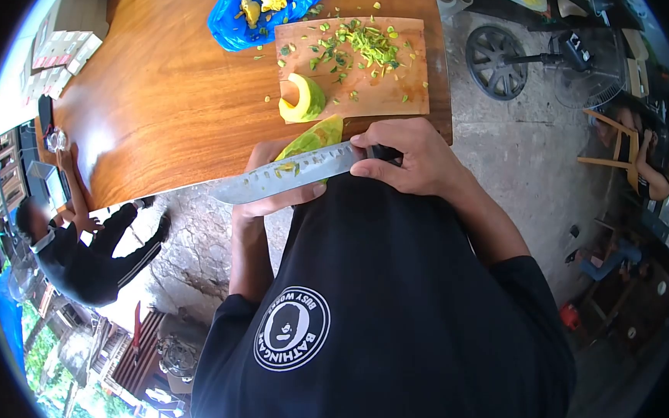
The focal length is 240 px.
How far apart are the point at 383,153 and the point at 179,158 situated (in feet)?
2.12

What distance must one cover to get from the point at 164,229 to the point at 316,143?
6.816ft

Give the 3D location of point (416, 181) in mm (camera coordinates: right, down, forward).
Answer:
(87, -29, 241)

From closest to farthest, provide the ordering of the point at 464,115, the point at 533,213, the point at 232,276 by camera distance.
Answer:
the point at 232,276, the point at 464,115, the point at 533,213

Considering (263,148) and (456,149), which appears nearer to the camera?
(263,148)

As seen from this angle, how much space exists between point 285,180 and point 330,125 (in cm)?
9.0

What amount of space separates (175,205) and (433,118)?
1911 mm

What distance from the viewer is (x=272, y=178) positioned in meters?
0.22

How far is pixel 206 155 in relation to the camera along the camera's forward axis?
0.61m

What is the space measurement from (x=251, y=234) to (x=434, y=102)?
1.719 ft

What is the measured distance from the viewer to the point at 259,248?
1.102 feet

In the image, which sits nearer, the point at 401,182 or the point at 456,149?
the point at 401,182

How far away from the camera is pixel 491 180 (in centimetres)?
142.3

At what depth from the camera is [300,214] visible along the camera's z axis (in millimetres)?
351

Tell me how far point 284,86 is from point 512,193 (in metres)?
1.78

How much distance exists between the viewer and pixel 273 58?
0.48m

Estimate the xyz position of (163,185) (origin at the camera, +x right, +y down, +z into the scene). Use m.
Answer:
(-0.582, -0.074, 0.648)

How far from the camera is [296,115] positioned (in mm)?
493

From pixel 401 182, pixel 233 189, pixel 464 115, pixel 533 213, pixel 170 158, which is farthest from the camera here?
pixel 533 213

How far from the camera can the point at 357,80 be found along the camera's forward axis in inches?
19.52

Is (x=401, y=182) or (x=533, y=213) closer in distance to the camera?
(x=401, y=182)

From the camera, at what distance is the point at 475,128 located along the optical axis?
125.8cm

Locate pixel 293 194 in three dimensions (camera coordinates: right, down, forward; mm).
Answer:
(-44, -15, 251)
